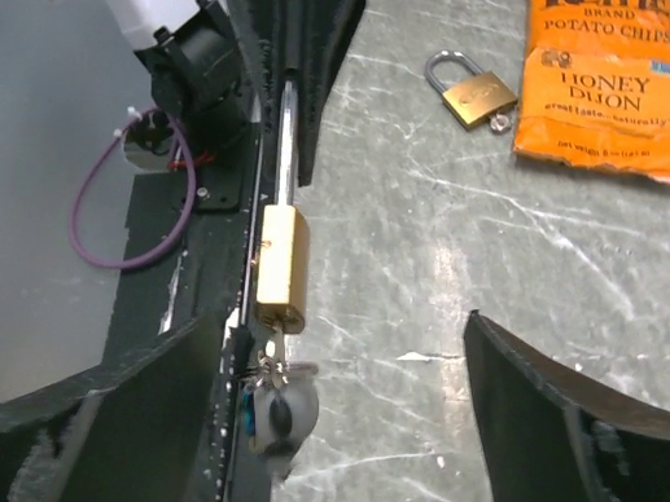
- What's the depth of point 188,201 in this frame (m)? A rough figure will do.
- roughly 0.51m
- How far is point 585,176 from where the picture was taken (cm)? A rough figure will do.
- roughly 51cm
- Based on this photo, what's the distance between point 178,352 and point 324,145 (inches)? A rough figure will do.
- roughly 18in
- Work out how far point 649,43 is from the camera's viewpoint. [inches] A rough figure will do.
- roughly 21in
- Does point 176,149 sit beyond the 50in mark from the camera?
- no
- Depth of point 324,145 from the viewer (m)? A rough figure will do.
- roughly 0.55m
